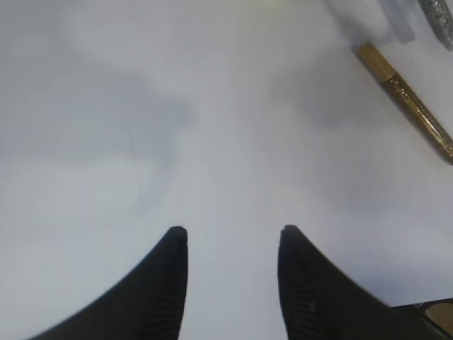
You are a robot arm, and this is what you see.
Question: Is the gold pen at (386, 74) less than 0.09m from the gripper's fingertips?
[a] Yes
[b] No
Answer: [b]

